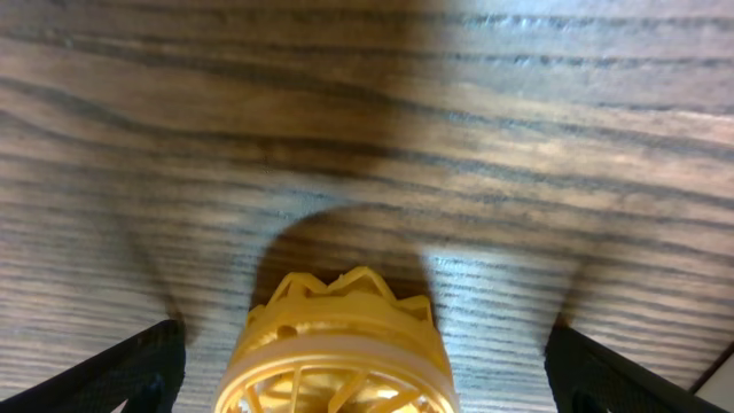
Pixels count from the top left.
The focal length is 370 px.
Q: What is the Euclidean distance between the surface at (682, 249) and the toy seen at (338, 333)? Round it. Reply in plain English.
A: 8 centimetres
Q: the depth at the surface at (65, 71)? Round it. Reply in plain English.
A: Depth: 7 centimetres.
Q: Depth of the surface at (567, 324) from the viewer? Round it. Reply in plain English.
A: The depth is 9 centimetres.
